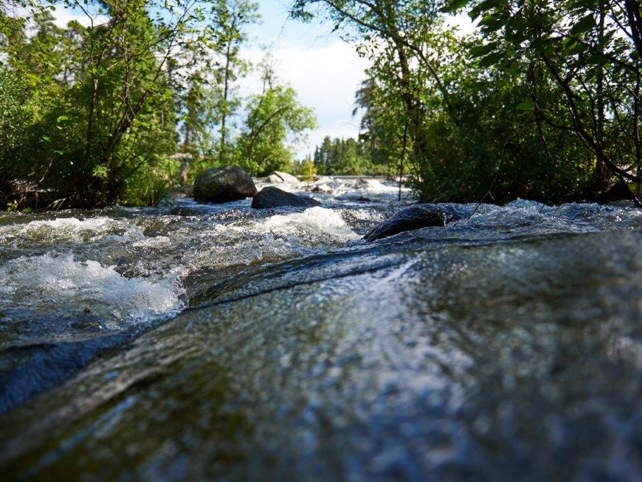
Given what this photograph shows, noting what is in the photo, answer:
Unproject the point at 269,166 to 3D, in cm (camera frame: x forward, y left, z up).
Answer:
(2675, 346, 500)

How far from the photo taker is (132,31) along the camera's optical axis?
8802 mm

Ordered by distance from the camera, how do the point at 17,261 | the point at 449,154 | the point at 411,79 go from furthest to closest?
the point at 411,79
the point at 449,154
the point at 17,261

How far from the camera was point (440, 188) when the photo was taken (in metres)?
8.11

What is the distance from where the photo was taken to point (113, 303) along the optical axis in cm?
269

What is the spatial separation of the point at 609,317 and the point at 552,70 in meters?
1.85

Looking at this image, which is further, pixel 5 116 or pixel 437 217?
pixel 5 116

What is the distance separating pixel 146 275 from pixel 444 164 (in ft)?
21.1

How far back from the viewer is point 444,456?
538 millimetres

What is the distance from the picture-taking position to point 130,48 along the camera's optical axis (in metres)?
8.82

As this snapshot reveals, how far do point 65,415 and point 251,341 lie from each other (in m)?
0.47

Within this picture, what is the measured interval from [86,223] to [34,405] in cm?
660

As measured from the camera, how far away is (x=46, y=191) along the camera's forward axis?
9196mm

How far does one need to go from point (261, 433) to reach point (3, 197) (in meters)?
11.0

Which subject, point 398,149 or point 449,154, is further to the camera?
point 398,149

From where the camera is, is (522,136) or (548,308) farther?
(522,136)

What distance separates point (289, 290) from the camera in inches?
67.2

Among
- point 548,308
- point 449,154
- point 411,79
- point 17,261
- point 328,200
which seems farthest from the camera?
point 328,200

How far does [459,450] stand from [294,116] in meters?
27.6

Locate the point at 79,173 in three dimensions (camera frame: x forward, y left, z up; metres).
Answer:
(9.17, 5.61, 1.57)

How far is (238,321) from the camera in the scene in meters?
1.40

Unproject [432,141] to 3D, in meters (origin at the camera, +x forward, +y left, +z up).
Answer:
(8.63, -2.37, 2.12)

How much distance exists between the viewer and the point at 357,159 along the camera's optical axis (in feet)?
140
